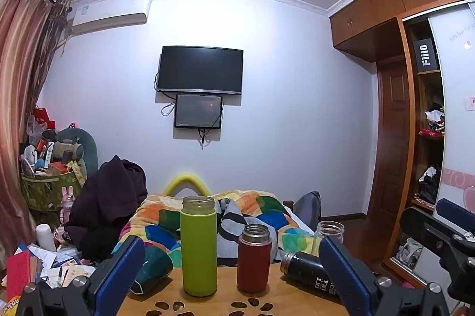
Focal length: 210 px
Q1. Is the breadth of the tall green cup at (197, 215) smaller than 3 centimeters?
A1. No.

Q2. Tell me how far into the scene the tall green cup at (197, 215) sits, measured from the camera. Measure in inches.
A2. 13

